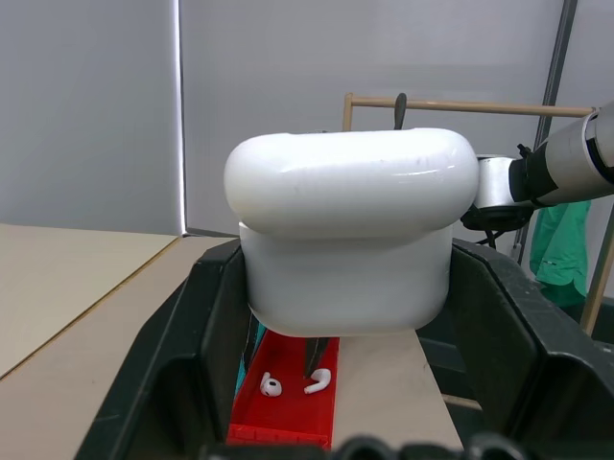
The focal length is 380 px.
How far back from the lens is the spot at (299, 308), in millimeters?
I'd say 90 mm.
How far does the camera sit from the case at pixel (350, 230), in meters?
It's roughly 0.08 m from the lens.
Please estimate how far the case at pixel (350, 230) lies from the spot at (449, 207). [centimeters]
Estimated: 2 cm.
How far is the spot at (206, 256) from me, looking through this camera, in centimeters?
About 8 cm.
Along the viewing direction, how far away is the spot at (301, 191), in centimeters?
About 7 cm from the camera.
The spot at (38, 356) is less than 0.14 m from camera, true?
No.
